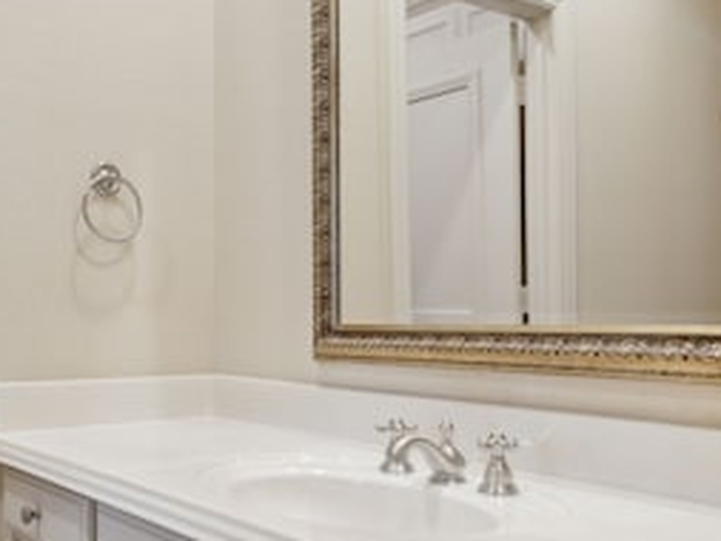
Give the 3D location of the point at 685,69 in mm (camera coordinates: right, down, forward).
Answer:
(423, -268, 1242)

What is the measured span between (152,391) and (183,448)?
386 mm

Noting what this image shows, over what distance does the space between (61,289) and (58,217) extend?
15cm

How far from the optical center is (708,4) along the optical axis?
3.95 feet

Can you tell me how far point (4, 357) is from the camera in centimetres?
159

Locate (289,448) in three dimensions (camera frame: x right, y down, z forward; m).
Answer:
(-0.13, 0.32, 1.52)

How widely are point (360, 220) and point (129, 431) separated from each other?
2.04 ft

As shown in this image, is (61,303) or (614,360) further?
(61,303)

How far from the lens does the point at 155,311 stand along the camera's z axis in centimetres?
184

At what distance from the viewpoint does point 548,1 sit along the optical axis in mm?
1412

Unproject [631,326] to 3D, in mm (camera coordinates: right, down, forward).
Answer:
(369, 81, 1274)

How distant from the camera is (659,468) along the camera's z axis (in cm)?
119

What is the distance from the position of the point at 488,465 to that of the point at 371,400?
369mm

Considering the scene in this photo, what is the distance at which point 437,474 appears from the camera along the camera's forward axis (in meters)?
1.27

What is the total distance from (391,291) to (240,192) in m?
0.49

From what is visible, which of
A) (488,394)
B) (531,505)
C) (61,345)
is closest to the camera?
(531,505)

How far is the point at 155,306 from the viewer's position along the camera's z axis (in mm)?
1845

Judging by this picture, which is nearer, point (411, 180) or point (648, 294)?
point (648, 294)

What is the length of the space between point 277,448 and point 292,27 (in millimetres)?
879

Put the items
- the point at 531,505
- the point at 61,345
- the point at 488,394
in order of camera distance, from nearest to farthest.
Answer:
the point at 531,505
the point at 488,394
the point at 61,345

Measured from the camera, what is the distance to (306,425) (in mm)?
1693

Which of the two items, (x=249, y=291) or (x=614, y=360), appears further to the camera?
(x=249, y=291)

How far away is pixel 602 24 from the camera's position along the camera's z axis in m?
1.35
